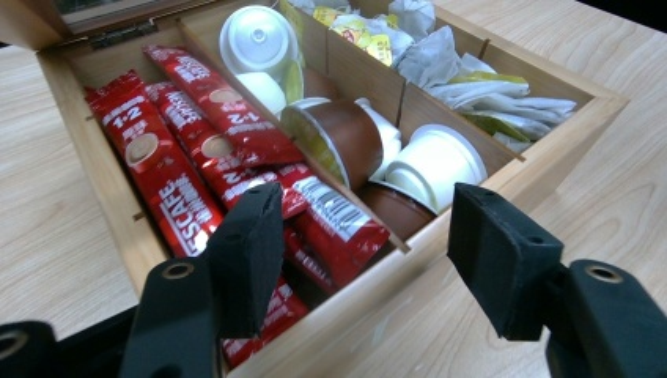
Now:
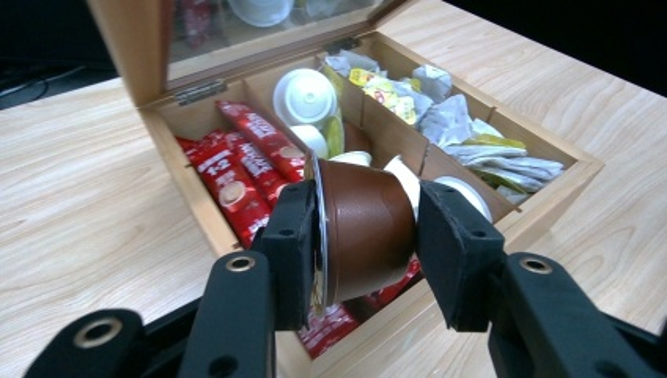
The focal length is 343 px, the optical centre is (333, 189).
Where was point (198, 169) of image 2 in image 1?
[103, 121]
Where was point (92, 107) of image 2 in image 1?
[14, 69]
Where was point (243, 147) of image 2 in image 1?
[170, 95]
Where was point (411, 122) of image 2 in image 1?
[386, 63]
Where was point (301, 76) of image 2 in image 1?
[250, 12]
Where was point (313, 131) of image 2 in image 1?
[266, 79]
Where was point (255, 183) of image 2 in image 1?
[175, 136]
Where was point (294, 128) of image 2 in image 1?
[242, 76]
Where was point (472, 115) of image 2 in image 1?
[461, 51]
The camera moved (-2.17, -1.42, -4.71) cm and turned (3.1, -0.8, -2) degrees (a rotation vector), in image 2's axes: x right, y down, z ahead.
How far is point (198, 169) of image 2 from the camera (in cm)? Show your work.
In image 1: (103, 121)
Lens distortion: small
With the camera's turn undone = (103, 121) rotated by (-3.1, 0.8, 2) degrees = (114, 133)
Shift in x = 114 - 198 = -84 px
Pixels from centre = 114 - 333 = -219 px
Depth = (focal length * move right - pixels from centre * move ahead) / shift = (343 * (-2.17) - (-219) * (-4.71)) / (-84) = (-744.31 - 1031.49) / (-84) = -1775.8 / (-84) = 21.1 cm
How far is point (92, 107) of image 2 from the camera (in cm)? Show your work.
In image 1: (14, 69)
Lens distortion: small
With the camera's turn undone = (14, 69) rotated by (-3.1, 0.8, 2) degrees = (32, 80)
Shift in x = 32 - 92 = -60 px
Pixels from centre = 32 - 333 = -301 px
Depth = (focal length * move right - pixels from centre * move ahead) / shift = (343 * (-2.17) - (-301) * (-4.71)) / (-60) = (-744.31 - 1417.71) / (-60) = -2162.02 / (-60) = 36.0 cm
